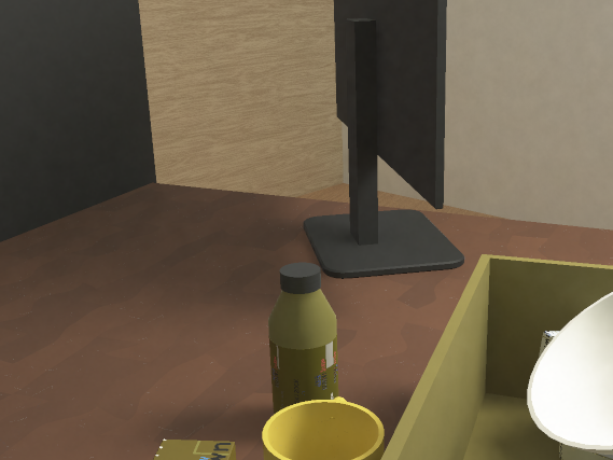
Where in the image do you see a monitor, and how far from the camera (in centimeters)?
[389,112], 86.0 centimeters

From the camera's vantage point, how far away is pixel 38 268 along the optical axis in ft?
3.138

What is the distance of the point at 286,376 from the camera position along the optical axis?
0.569 meters

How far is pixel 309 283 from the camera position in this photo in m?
0.555

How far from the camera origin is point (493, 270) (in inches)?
23.49

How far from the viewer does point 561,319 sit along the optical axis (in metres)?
0.589

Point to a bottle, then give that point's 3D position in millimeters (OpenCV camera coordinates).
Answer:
(302, 339), at (-3, 79, 556)

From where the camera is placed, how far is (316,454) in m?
0.494

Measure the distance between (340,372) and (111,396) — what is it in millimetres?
197

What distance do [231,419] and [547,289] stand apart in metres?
0.265

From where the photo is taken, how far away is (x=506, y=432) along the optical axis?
57.6 cm

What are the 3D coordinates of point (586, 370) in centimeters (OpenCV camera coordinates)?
(17.7, 8.9, 49.0)

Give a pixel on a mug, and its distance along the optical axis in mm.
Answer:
(321, 444), 492 mm

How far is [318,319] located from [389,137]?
14.32 inches

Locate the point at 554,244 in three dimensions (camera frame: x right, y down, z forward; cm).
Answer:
(31.1, 1.8, 97.0)

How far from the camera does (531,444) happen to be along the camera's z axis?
56.1cm
